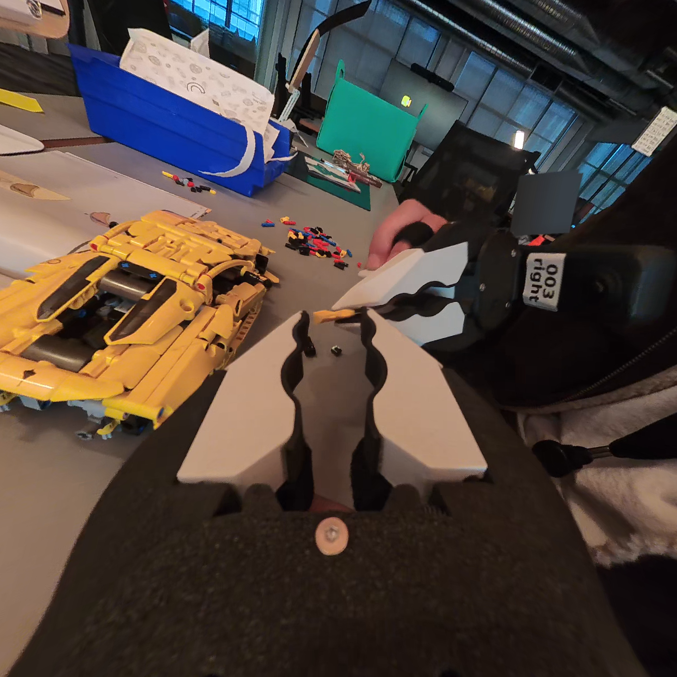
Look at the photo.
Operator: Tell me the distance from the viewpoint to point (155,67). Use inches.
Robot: 18.7 inches.
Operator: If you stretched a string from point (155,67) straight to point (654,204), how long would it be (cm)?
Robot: Around 70.4 centimeters, point to point.
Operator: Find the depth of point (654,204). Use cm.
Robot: Roughly 22.9 centimeters from the viewpoint.
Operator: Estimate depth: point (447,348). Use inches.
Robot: Depth: 8.0 inches.
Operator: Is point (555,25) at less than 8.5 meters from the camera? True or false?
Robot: True.
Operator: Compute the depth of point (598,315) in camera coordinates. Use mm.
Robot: 169 millimeters from the camera.
